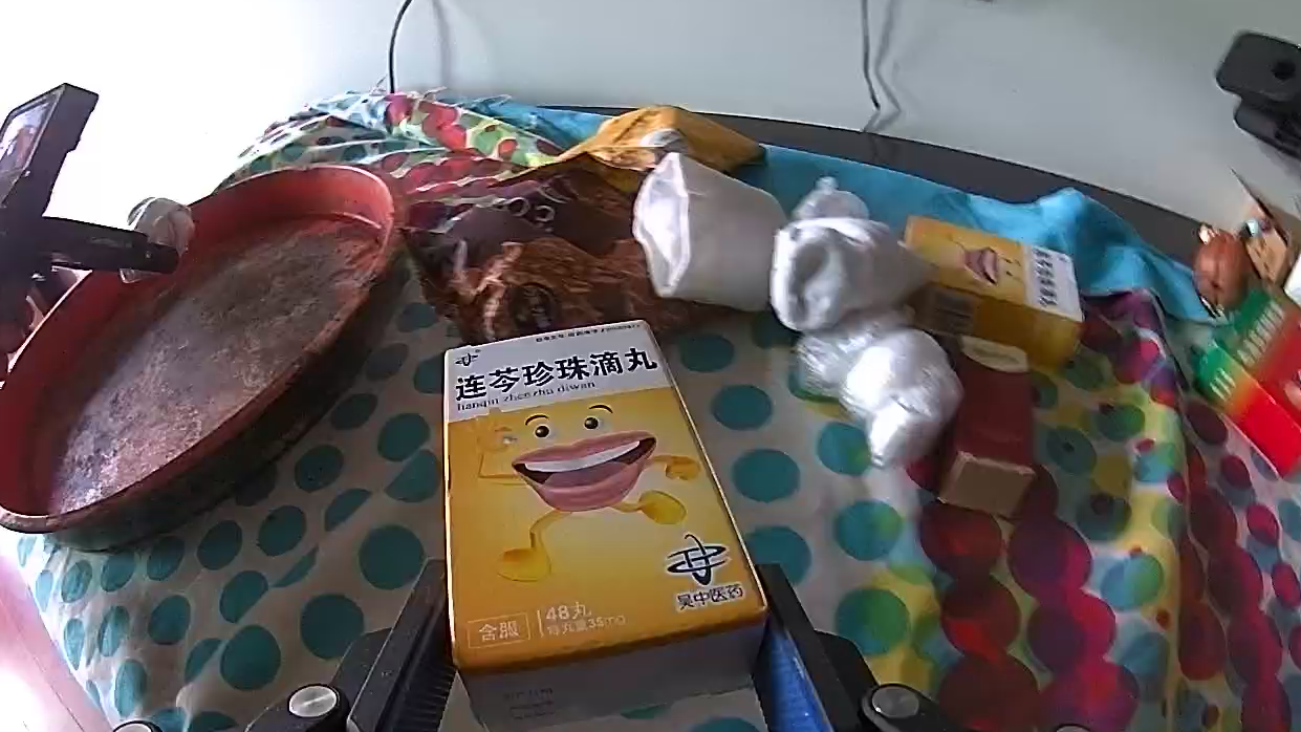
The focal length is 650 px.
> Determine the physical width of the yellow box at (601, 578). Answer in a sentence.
My estimate is 0.049 metres.
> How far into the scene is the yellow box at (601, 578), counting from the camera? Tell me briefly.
Looks like 0.103 metres.
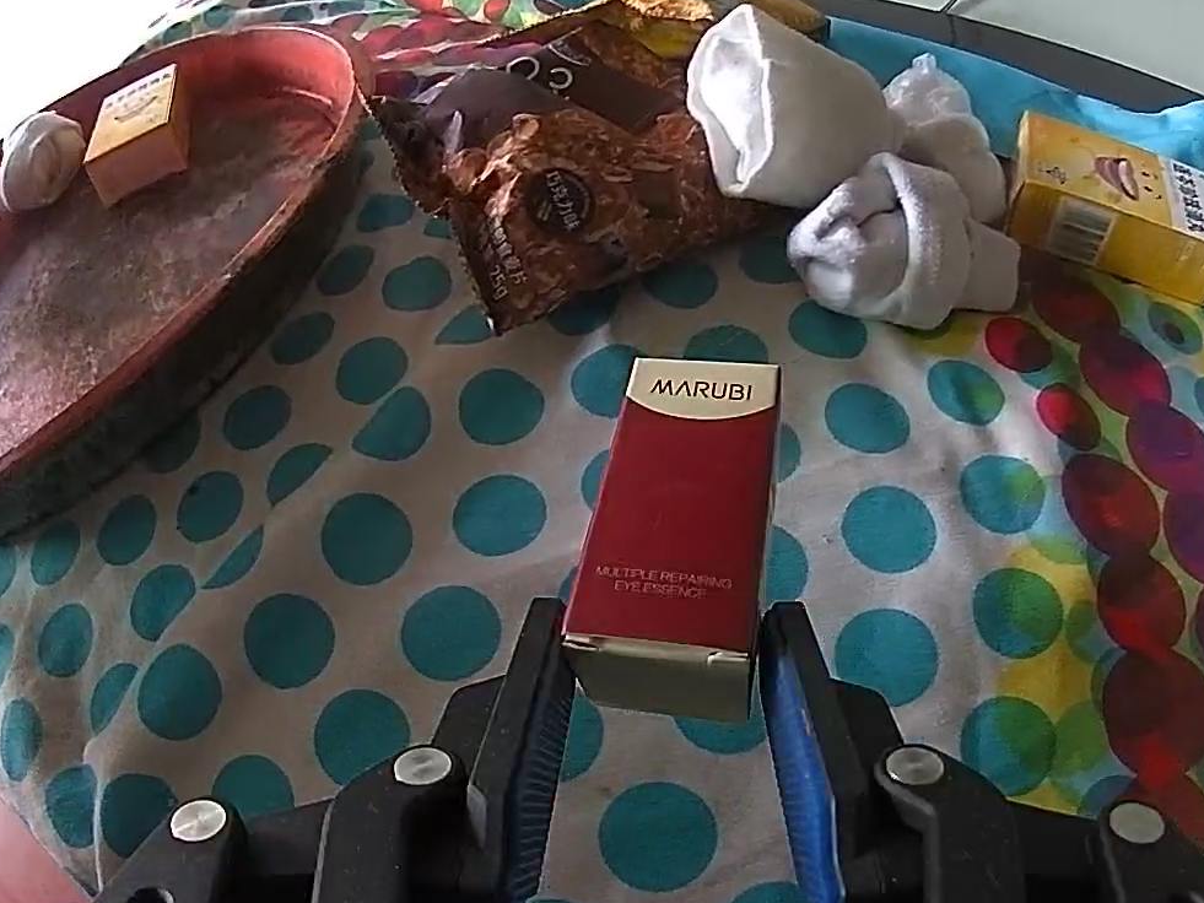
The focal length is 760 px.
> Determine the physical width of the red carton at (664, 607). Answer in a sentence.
My estimate is 0.028 metres.
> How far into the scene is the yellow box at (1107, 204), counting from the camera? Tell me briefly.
Looks like 0.221 metres.
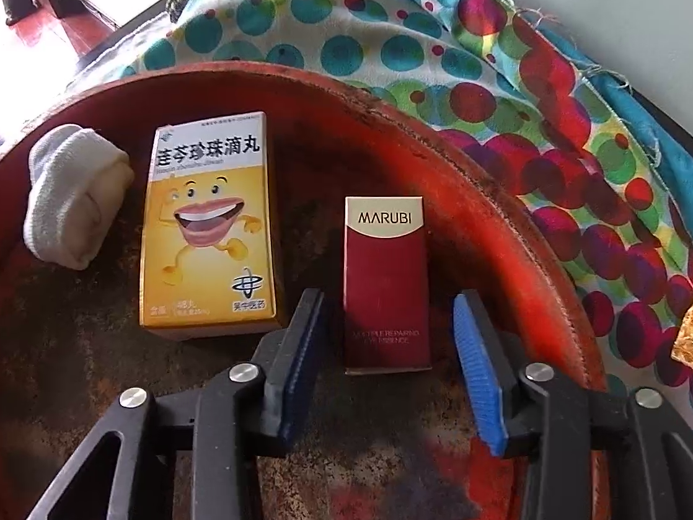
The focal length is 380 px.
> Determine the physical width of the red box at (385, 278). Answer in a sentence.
My estimate is 0.028 metres.
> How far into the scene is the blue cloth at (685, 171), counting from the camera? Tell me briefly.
Looks like 0.185 metres.
